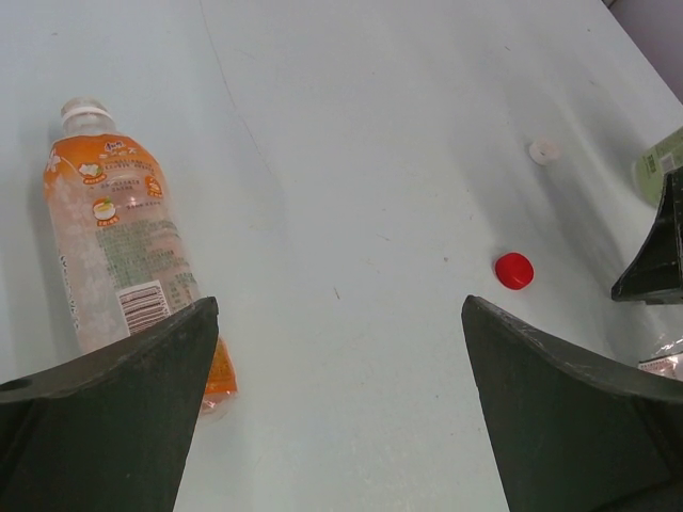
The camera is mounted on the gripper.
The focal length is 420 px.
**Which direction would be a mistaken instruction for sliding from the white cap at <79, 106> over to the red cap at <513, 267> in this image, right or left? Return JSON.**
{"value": "left"}

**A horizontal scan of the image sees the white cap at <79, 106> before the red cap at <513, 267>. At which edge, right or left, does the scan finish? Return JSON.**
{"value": "right"}

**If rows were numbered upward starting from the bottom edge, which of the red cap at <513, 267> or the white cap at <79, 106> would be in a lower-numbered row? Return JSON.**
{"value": "the red cap"}

